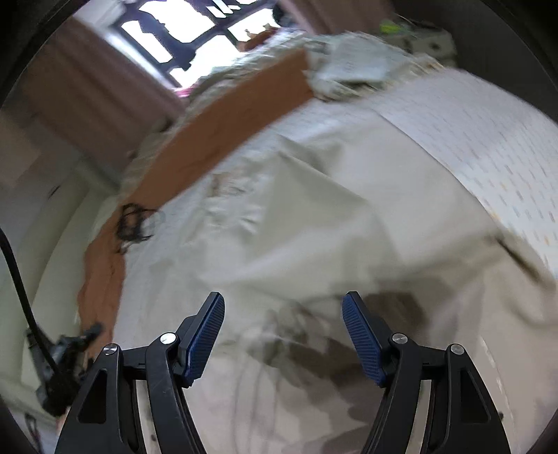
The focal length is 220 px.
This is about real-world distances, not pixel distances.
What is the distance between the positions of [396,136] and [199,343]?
13.54 inches

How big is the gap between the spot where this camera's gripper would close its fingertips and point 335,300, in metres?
0.094

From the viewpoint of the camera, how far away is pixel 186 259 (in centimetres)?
41.8

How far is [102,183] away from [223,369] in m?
1.786

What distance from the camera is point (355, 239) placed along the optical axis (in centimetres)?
22.8

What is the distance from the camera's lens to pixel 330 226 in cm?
25.7

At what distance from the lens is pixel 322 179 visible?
1.013 ft

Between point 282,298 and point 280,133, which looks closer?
point 282,298

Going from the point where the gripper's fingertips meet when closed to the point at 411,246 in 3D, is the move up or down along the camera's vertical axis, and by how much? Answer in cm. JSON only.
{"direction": "up", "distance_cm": 3.1}

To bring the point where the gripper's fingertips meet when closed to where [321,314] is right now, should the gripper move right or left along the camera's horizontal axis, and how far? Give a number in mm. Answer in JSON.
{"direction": "right", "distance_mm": 38}

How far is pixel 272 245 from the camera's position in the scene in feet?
0.980

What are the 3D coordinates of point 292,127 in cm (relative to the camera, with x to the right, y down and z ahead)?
(2.6, -27.0, 46.2)

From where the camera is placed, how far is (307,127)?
0.422m

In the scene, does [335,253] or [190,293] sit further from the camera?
[190,293]

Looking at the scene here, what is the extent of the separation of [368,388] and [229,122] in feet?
2.353

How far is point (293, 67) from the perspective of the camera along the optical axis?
52.0 centimetres

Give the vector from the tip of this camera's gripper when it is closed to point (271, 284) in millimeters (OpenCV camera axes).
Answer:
(-14, 18, 135)

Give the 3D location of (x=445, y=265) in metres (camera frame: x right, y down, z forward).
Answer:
(0.146, 0.022, 0.151)

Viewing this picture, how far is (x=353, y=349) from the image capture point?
0.165 m

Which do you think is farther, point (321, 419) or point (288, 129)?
point (288, 129)

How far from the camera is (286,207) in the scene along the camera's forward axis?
12.74 inches

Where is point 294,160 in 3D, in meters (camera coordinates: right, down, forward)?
(0.023, -0.148, 0.378)

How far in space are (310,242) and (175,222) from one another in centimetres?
47.3

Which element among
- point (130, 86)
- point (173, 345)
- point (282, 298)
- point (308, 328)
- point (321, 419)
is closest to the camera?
point (173, 345)

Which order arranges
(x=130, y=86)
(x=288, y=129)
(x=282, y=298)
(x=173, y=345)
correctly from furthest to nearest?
(x=130, y=86) > (x=288, y=129) > (x=282, y=298) > (x=173, y=345)

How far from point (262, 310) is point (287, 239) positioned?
0.099 meters

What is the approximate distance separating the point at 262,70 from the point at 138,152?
1.126 m
